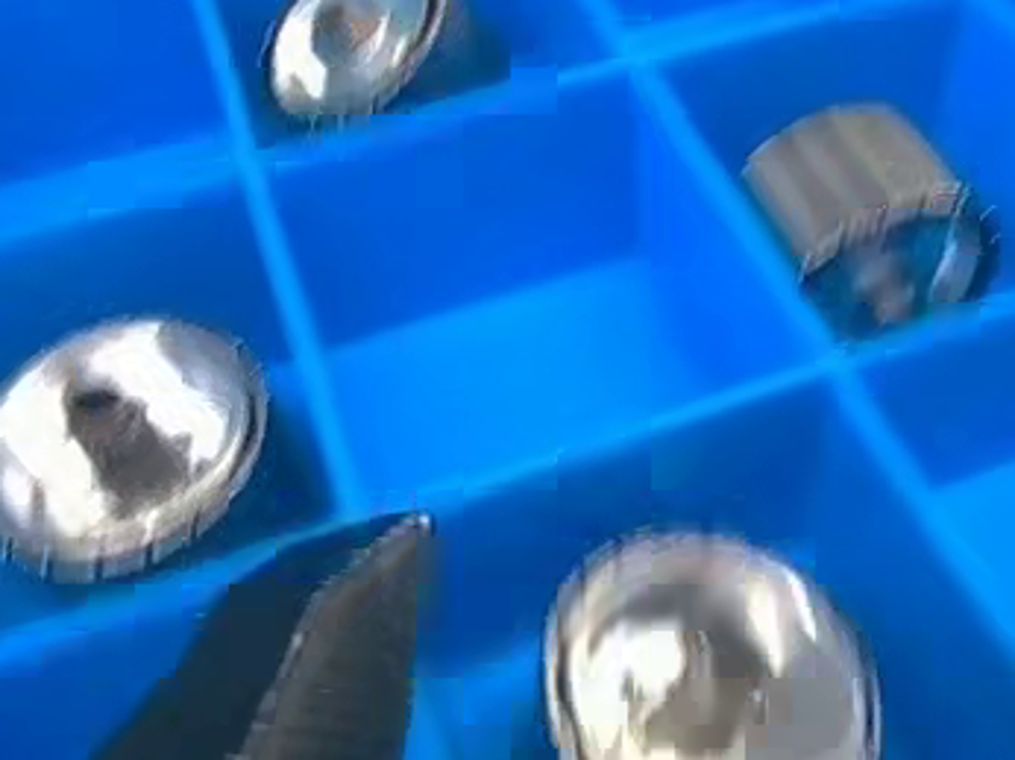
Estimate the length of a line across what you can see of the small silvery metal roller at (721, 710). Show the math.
Physical size ≈ 3.1 cm
Opposite edges: (550, 710), (875, 710)
Size in pixels = 875 - 550 = 325 px
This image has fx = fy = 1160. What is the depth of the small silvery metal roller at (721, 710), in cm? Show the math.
Distance from the camera = focal length × physical size / size in pixels = 1160 × 3.1 / 325 = 11.1 cm
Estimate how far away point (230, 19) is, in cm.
17.9
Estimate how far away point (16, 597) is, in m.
0.135
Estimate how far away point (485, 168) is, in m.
0.154
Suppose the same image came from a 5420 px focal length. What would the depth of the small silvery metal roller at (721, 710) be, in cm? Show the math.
Distance from the camera = focal length × physical size / size in pixels = 5420 × 3.1 / 325 = 51.7 cm
